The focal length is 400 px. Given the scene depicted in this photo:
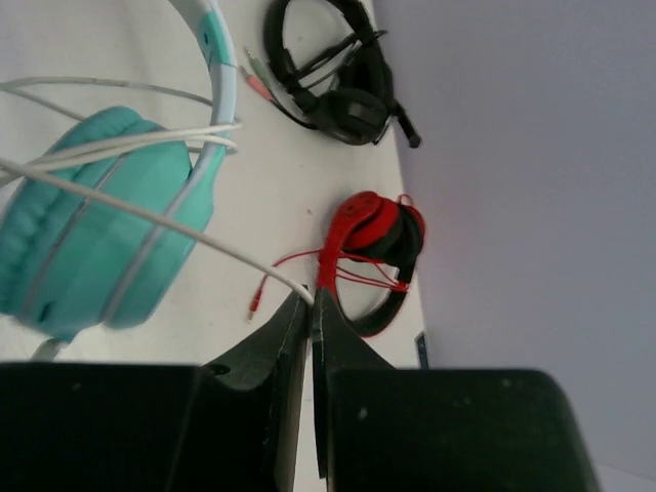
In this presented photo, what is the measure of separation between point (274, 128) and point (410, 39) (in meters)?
0.28

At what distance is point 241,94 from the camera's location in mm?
421

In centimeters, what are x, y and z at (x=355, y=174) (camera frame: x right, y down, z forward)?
(3.8, -10.8, 56.2)

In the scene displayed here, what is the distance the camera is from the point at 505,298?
0.61 metres

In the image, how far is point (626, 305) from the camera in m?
0.51

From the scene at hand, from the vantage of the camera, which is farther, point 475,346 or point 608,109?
point 475,346

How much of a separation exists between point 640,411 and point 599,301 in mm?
163

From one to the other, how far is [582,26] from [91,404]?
1.902ft

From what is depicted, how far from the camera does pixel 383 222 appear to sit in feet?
1.56

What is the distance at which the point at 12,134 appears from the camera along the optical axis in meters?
0.28

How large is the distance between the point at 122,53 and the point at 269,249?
0.750 ft

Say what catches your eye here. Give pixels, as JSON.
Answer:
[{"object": "thin white cable", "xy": [207, 241]}]

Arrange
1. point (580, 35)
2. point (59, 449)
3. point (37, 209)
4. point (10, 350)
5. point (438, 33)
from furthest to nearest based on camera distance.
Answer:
1. point (438, 33)
2. point (580, 35)
3. point (10, 350)
4. point (37, 209)
5. point (59, 449)

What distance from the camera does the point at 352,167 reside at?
1.831ft

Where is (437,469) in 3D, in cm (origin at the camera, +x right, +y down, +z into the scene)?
(0.8, 1.6, 2.8)

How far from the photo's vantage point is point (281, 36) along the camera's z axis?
42.5 cm

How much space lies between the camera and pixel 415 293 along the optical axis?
695 mm

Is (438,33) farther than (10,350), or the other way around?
(438,33)
